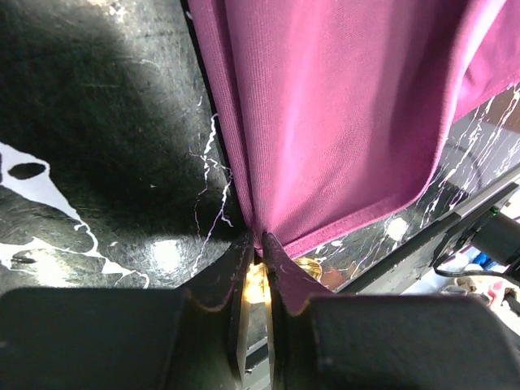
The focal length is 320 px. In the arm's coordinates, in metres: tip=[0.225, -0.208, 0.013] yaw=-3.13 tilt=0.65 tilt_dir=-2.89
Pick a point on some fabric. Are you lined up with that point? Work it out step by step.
Fabric: pixel (340, 95)
Spot straight below the gripper: (257, 239)
Offset right in the image ≈ 0.045 m
Offset up in the image ≈ 0.058 m
Image right, in the arm's axes = (cos(yaw), sin(yaw)) = (cos(-3.13), sin(-3.13)) = (-1.000, -0.012)
Image up, in the arm's axes = (-sin(yaw), cos(yaw)) = (0.012, -1.000)
Move = offset right * image right + offset up * image up = 0.045 * (-1.000, -0.012) + 0.058 * (0.012, -1.000) = (-0.044, -0.059) m
Goal = tip + move = (0.225, -0.208) + (-0.044, -0.059) = (0.181, -0.267) m
Length of the move = sqrt((-0.044)^2 + (-0.059)^2) = 0.074 m
Lined up (within 0.02 m)? 0.074 >= 0.02, so no
